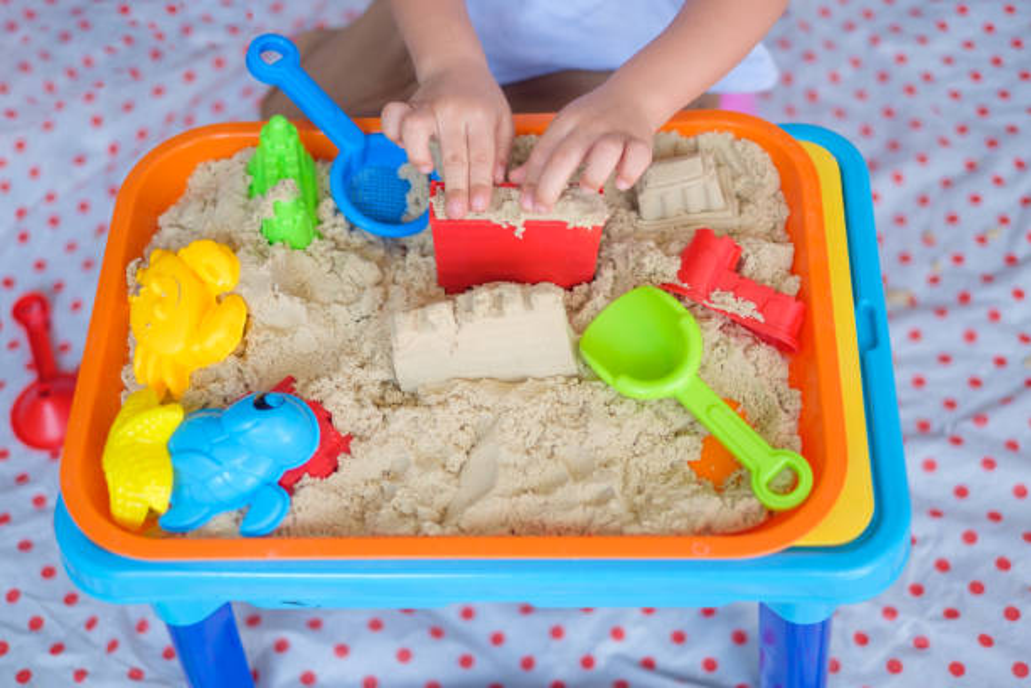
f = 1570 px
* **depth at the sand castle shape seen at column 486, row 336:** 869 millimetres
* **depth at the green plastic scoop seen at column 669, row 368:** 875 millimetres
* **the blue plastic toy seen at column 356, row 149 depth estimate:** 965 millimetres
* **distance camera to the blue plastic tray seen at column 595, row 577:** 810 millimetres
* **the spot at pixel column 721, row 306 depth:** 892 millimetres
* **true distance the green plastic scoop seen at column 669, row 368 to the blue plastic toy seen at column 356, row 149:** 244 millimetres
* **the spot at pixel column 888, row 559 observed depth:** 827 millimetres
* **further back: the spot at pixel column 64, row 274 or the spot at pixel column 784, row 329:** The spot at pixel column 64, row 274
